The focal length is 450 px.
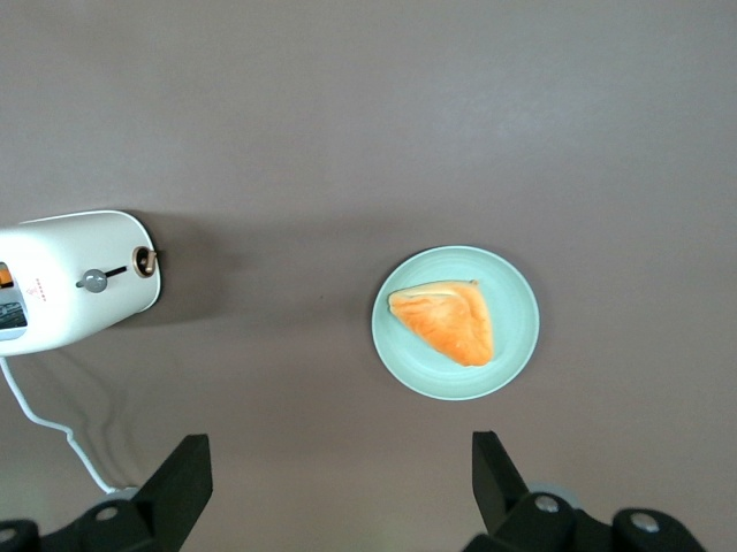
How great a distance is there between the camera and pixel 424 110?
504 mm

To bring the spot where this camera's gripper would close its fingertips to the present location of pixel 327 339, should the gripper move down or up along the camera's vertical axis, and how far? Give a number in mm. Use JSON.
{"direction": "down", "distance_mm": 30}

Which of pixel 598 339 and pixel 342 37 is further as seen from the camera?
pixel 598 339

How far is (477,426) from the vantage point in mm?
593

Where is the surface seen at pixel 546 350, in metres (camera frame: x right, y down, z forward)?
(0.218, 0.093, 0.558)

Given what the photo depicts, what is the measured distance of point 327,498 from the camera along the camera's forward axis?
647 millimetres

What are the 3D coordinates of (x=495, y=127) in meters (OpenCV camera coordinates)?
(0.138, -0.170, 0.501)

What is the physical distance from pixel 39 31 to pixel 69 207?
0.208 meters

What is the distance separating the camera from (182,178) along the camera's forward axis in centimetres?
55.2

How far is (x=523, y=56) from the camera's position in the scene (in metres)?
0.480

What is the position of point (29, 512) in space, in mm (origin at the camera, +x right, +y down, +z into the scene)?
(-559, 383, 715)

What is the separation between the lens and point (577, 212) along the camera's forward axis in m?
0.514

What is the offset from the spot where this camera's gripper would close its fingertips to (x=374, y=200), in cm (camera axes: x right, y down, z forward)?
(1.1, -14.5, 37.9)

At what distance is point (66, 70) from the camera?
0.534 m

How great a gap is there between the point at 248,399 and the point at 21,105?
474 millimetres

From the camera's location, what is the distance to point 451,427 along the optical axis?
59.8cm

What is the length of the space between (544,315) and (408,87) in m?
0.317

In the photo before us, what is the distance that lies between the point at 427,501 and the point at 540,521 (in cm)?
60.9

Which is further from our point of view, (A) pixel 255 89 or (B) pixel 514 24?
(A) pixel 255 89

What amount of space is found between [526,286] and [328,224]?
0.820ft

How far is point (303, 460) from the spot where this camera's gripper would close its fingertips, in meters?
0.532

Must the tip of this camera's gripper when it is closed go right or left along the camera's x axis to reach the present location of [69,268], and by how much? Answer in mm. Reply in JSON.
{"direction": "left", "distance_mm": 291}

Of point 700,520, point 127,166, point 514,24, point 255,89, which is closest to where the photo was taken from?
point 514,24

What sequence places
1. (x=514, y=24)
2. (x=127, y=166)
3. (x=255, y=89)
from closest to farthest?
(x=514, y=24)
(x=255, y=89)
(x=127, y=166)

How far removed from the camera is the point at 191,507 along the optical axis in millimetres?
125

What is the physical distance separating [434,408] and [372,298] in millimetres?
174

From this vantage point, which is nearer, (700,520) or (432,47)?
(432,47)
